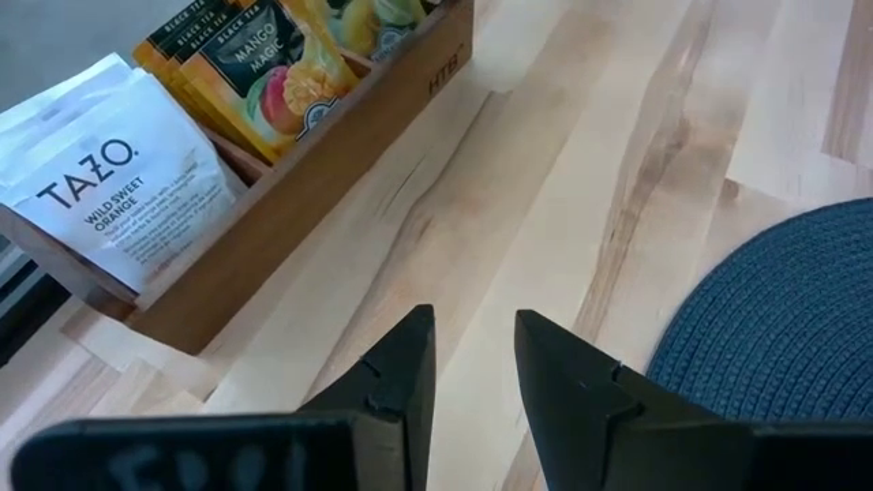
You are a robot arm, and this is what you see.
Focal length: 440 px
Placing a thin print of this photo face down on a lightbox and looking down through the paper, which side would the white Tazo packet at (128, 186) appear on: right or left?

Right

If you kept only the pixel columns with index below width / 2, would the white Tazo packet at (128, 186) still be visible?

Yes

